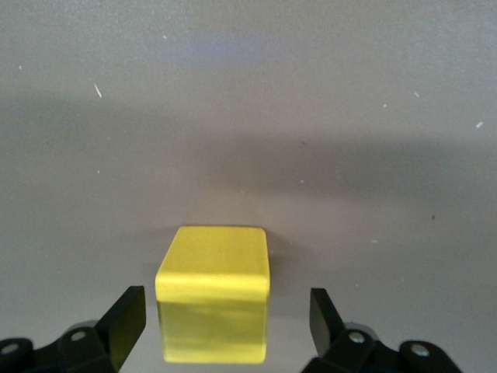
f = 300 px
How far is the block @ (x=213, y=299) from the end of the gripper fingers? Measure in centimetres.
Around 4.2 cm
